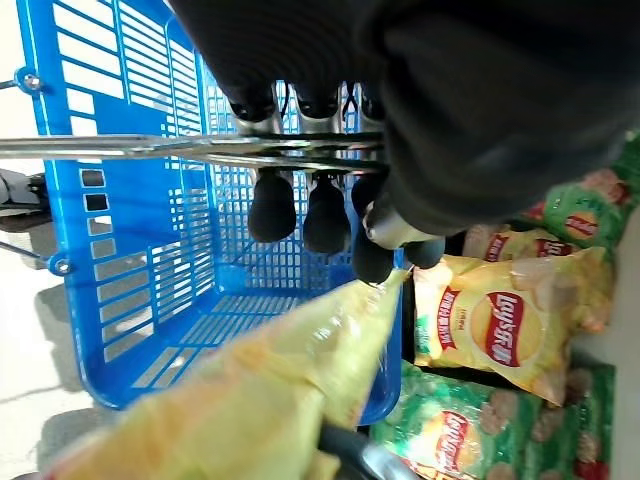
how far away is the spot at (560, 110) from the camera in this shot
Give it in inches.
~1.9 inches
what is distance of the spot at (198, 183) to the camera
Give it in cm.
~44.9 centimetres
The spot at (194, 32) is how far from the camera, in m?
~0.069 metres
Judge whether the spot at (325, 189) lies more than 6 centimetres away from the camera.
Yep
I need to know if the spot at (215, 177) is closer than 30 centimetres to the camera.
Nope
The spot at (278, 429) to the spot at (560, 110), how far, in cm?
~14.3 centimetres
